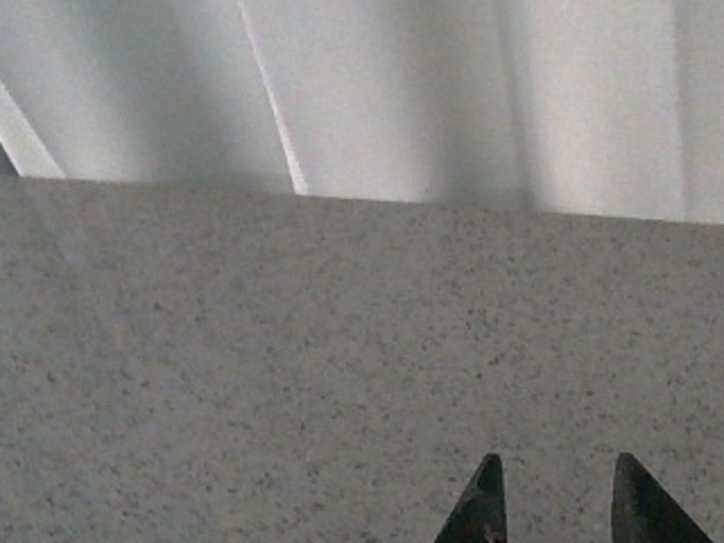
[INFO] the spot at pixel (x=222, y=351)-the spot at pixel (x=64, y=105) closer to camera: The spot at pixel (x=222, y=351)
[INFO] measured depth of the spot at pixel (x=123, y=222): 22 in
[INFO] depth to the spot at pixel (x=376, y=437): 15 in
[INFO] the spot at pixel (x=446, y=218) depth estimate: 19 in
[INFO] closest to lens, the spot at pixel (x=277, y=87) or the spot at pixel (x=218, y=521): The spot at pixel (x=218, y=521)
